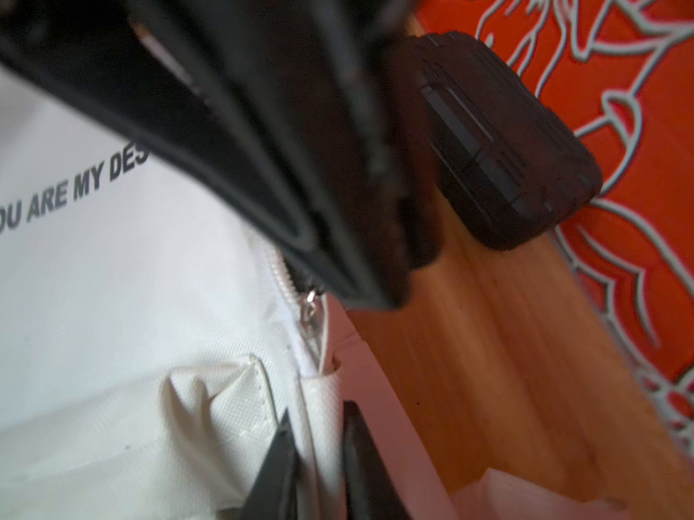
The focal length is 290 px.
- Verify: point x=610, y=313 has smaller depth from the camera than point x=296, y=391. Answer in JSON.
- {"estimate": false}
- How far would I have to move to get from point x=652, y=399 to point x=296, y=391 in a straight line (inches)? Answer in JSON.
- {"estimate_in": 15.9}
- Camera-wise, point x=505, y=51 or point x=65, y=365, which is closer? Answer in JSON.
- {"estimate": "point x=65, y=365"}
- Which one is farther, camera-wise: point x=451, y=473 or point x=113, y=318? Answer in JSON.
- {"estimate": "point x=451, y=473"}
